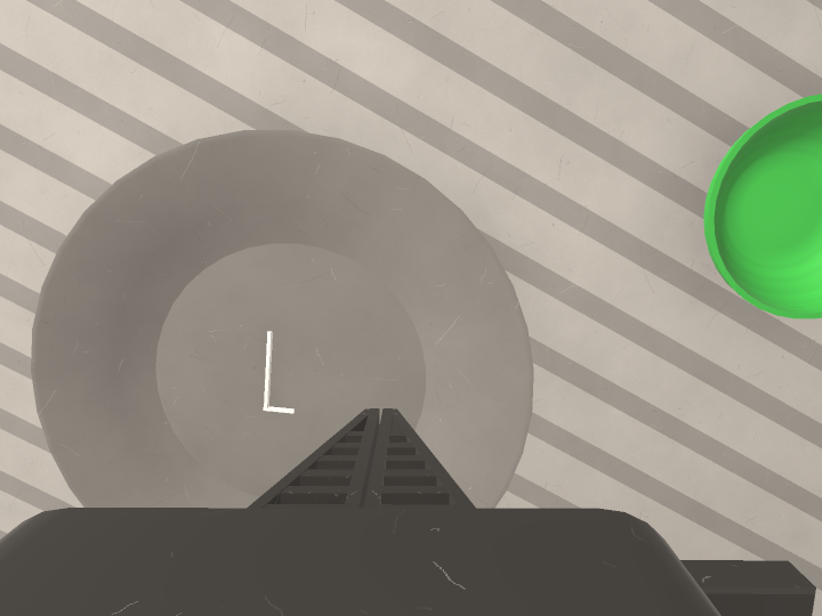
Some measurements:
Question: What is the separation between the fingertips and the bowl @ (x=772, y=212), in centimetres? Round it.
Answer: 26 centimetres

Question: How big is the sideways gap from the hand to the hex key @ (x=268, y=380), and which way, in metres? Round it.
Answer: left: 0.07 metres

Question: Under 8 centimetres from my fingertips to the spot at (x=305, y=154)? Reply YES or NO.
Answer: NO

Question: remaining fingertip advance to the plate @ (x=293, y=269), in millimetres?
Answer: 157 millimetres

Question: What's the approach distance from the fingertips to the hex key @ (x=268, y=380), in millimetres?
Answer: 155 millimetres

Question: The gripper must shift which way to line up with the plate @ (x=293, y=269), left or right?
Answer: left

